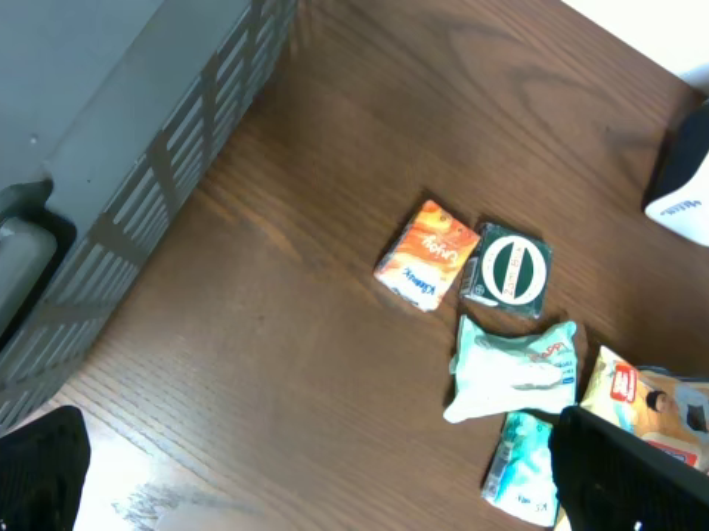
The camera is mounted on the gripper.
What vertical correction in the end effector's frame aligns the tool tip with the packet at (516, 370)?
You'd move 16.1 cm down.
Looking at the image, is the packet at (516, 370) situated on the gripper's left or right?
Easy: right.
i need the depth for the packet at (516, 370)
36.6 cm, roughly.
